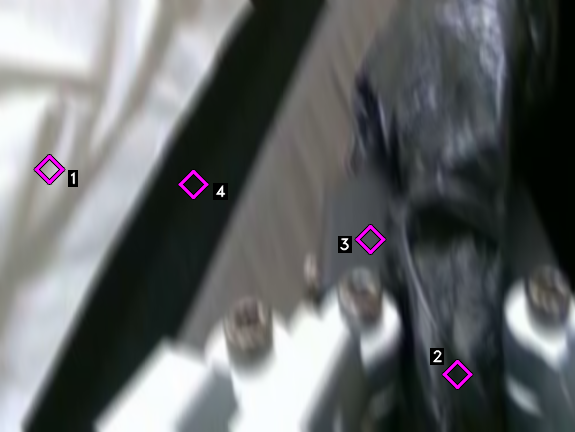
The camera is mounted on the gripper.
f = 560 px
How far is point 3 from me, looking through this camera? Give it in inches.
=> 4.3
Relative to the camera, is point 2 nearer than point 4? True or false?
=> true
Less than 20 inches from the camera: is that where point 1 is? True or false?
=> true
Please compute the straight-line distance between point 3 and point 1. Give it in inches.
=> 9.2
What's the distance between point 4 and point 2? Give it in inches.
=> 12.8
